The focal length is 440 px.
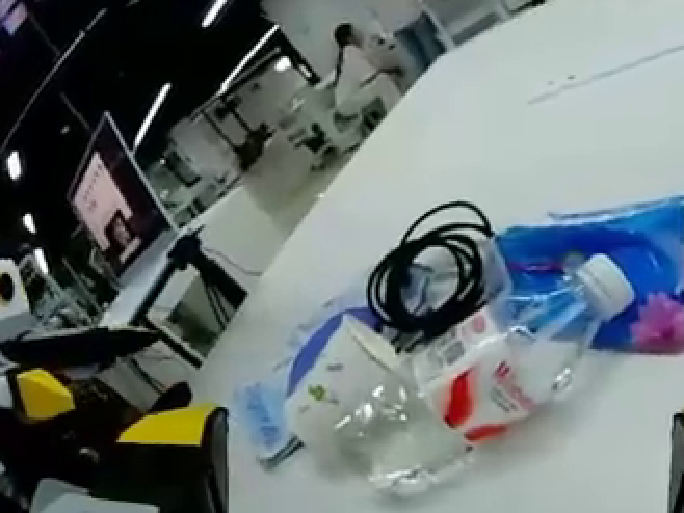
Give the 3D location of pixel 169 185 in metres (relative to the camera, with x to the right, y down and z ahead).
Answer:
(-2.215, -0.831, 5.207)

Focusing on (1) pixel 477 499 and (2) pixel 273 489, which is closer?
(1) pixel 477 499

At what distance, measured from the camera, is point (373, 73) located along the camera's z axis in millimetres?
3459

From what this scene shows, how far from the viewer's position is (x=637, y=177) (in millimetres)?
262

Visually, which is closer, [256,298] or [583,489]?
[583,489]

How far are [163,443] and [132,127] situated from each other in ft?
18.86

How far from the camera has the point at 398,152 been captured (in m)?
0.71

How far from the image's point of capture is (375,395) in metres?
0.25

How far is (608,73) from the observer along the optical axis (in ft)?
1.30

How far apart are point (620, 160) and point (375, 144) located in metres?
0.61

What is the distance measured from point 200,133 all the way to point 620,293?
18.584ft

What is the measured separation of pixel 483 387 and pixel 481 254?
144 millimetres

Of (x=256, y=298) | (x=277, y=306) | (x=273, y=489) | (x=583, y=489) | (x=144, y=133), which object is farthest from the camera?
(x=144, y=133)

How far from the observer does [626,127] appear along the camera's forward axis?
0.31 meters

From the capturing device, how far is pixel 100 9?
22.26 inches

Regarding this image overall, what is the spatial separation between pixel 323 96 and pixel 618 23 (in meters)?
3.94

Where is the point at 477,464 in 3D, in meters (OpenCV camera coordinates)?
(0.067, 0.114, 0.210)

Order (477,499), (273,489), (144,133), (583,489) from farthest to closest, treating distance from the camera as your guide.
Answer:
(144,133), (273,489), (477,499), (583,489)

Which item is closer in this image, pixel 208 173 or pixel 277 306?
pixel 277 306

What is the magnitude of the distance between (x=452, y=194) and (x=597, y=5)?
530 mm

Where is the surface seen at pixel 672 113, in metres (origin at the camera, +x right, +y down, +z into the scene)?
(0.269, -0.119, 0.273)

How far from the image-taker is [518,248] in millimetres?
263

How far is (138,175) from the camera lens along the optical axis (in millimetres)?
662
